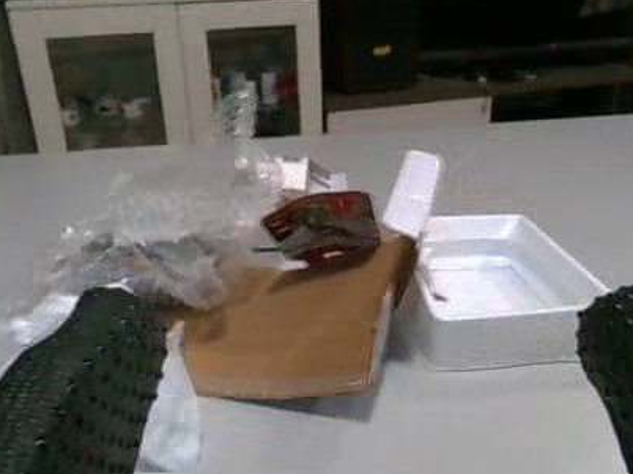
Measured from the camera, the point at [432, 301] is 32 cm away.
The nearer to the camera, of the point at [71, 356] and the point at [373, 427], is the point at [71, 356].
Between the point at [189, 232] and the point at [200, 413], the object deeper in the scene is the point at [189, 232].
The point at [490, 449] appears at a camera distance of 26 cm.
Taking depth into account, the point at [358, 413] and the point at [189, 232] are 15 cm apart.
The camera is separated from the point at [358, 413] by 28 cm.
